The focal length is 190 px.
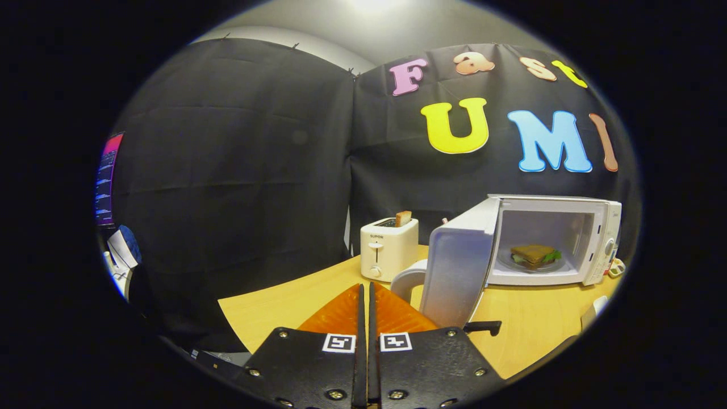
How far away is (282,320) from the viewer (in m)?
0.257

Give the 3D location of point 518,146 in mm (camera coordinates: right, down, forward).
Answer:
(571, -286, 490)

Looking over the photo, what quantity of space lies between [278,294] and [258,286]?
436 mm

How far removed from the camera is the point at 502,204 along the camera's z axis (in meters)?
0.304

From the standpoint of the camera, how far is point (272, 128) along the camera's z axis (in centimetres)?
67.5

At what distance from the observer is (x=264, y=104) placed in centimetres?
61.9

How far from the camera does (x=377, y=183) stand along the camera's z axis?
931mm

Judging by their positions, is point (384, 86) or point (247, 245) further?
point (384, 86)

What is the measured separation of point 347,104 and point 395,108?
1.098 ft

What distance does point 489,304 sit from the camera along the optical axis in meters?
0.286

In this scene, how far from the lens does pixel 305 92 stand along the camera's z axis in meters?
0.759

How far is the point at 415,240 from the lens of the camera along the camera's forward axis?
546 millimetres

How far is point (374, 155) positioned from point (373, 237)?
2.046 ft

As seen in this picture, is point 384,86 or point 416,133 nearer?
point 416,133

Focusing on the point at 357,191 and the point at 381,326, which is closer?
the point at 381,326

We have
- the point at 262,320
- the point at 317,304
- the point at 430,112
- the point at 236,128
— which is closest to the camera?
the point at 262,320

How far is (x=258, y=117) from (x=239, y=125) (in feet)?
0.328

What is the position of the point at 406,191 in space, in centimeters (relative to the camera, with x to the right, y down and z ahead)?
(17.6, -10.9, 83.8)

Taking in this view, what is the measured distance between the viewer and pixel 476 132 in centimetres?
59.7

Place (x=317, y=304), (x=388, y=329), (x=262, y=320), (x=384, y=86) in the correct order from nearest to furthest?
1. (x=388, y=329)
2. (x=262, y=320)
3. (x=317, y=304)
4. (x=384, y=86)

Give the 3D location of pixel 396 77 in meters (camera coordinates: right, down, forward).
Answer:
(0.168, -0.940, 0.839)

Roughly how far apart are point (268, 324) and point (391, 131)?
0.977 metres

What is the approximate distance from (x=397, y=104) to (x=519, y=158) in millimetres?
690
